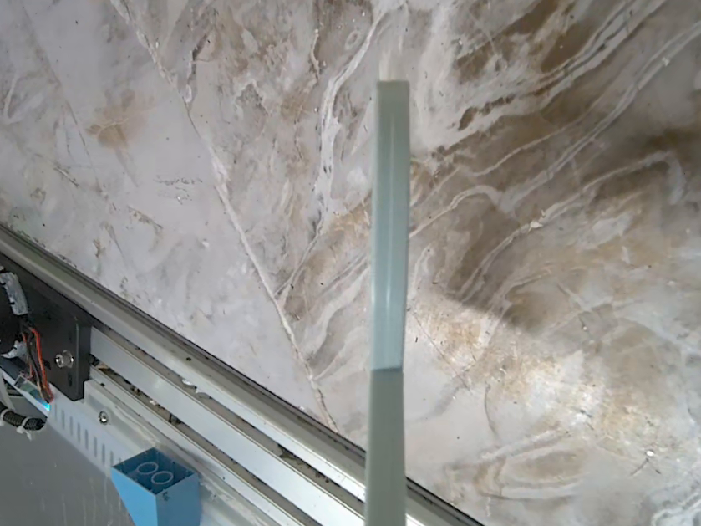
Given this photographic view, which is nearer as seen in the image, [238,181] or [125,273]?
[238,181]

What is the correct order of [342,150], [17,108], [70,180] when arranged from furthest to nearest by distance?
[17,108], [70,180], [342,150]

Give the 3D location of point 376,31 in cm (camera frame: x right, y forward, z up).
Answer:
(1.2, 25.3, 9.2)

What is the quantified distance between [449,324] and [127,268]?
0.242 meters

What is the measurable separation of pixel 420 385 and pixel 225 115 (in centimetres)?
17.0

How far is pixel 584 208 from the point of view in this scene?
8.12 inches

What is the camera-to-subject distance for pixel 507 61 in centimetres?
21.9

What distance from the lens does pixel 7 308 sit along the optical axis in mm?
451

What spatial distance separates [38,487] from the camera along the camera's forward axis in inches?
20.34

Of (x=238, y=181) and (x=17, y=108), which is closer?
(x=238, y=181)

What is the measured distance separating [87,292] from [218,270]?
0.149 meters

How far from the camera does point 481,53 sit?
0.225 meters

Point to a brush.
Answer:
(388,238)

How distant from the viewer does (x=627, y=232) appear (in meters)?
0.198

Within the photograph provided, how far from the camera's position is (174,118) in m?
0.340

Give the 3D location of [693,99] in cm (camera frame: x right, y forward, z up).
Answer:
(11.2, 18.3, 4.9)

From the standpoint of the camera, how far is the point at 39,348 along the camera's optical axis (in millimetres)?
454

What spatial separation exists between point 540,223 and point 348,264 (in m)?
0.096
